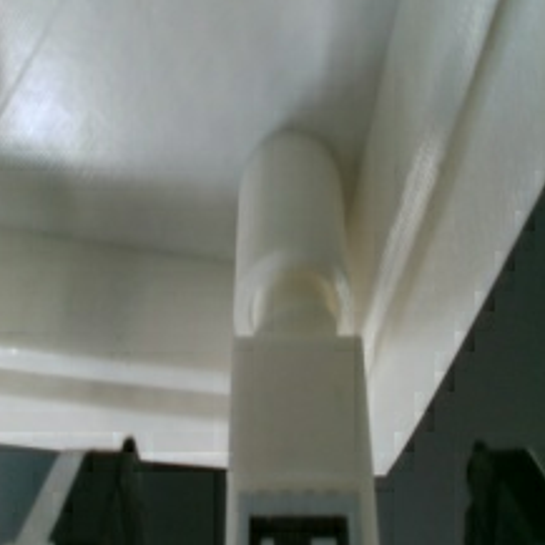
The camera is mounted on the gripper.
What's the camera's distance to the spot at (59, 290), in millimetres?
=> Close to 121 millimetres.
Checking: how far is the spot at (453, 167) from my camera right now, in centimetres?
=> The spot at (453, 167) sits about 8.4 centimetres away.
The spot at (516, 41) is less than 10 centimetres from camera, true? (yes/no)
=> yes
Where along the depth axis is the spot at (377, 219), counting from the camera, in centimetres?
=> Around 10.4 centimetres.
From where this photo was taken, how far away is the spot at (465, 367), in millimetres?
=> That's 170 millimetres.
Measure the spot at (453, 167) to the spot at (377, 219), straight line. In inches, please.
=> Best guess: 0.9 inches.
